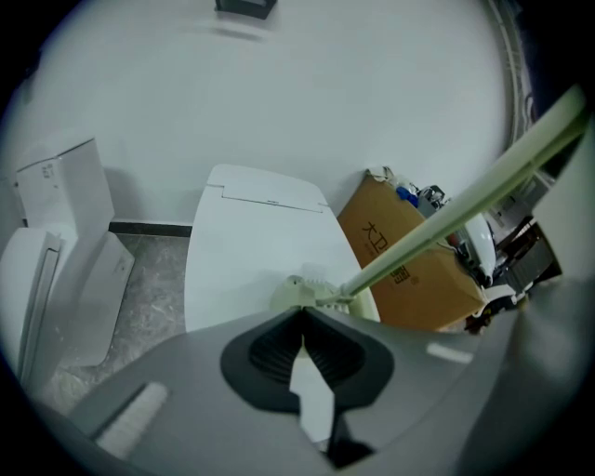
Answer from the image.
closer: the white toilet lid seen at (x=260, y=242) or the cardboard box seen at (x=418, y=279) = the white toilet lid
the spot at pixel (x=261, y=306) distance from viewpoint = 0.211 meters
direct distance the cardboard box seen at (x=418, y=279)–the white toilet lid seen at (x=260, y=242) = 0.601 meters
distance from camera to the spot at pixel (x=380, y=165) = 0.672 meters
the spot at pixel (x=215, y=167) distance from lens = 0.385 meters
